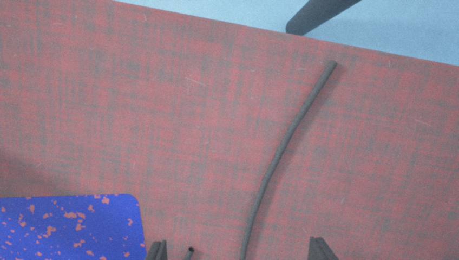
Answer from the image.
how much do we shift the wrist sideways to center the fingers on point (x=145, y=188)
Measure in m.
Left: 0.075 m.
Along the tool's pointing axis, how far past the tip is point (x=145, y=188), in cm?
Roughly 8.0 cm.
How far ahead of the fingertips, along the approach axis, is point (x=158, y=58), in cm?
Roughly 7.9 cm.
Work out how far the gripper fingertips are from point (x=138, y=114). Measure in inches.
Roughly 4.9 in.
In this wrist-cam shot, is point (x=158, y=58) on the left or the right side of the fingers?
Left.
